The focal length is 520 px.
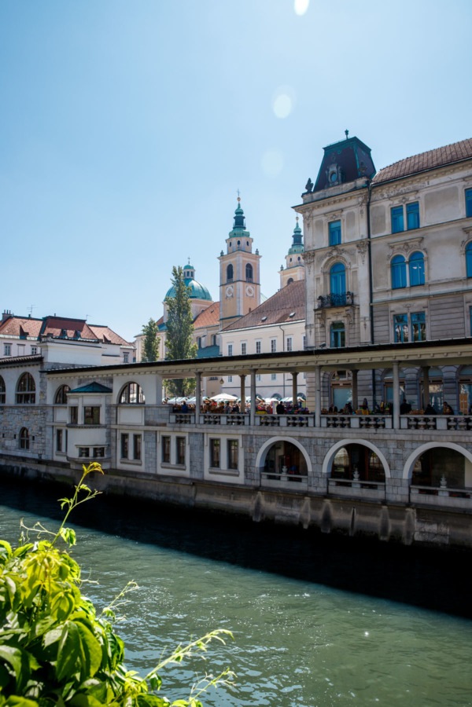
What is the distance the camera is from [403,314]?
36.1 metres

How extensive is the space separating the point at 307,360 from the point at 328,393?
12.9 meters

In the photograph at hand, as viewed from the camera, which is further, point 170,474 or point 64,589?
point 170,474

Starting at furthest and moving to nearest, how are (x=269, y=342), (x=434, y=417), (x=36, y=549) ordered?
1. (x=269, y=342)
2. (x=434, y=417)
3. (x=36, y=549)

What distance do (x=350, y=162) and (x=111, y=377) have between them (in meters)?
24.8

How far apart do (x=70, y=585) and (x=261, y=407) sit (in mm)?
30460

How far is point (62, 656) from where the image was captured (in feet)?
7.95

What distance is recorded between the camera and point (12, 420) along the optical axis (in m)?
47.8

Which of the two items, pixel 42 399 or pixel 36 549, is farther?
pixel 42 399

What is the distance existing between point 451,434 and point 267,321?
4699 cm

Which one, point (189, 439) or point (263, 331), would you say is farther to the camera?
point (263, 331)

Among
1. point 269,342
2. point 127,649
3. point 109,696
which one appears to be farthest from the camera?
point 269,342

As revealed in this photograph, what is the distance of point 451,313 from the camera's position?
33781mm

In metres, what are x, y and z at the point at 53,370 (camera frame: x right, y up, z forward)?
(-15.33, -1.42, 43.50)

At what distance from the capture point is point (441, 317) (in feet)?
112

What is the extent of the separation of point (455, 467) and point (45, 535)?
20.8 metres

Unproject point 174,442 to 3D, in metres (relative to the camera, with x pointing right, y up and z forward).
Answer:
(-4.02, -5.81, 33.62)

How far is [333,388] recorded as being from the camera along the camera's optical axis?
39.6 meters

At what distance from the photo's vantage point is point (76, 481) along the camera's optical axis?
128ft

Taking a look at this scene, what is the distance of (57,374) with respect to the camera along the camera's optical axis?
42.8 metres

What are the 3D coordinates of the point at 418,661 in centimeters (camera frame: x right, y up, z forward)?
(477, -806, 1352)

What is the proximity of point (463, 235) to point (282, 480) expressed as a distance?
19.8 meters

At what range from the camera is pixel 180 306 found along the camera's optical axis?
2739 inches
